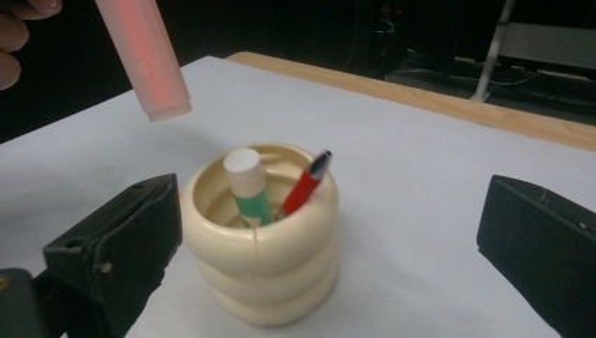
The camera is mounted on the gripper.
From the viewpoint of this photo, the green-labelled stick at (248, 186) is 20.5 centimeters away.
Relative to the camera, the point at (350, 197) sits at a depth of 30.9 centimeters.
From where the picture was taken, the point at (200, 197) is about 20.5 centimeters away.
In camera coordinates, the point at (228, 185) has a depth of 23.5 centimeters.
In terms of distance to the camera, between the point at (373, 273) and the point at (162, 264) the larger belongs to the point at (373, 273).
